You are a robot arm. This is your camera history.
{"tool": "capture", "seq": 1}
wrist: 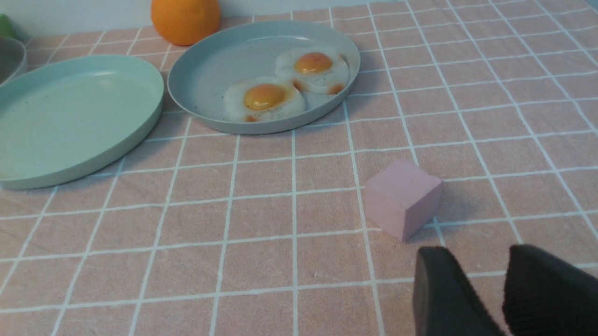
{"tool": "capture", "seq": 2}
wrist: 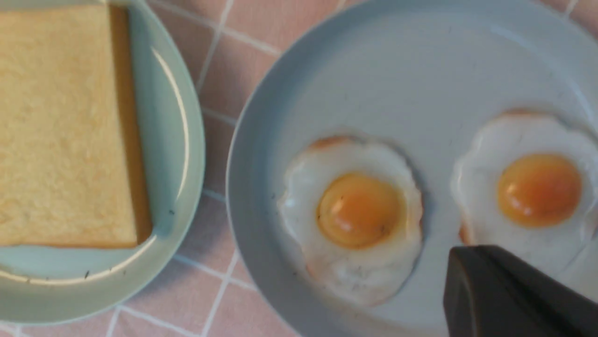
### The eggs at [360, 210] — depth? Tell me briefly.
I'd estimate 20.7cm.

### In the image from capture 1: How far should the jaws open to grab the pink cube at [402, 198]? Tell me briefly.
Roughly 4.9cm.

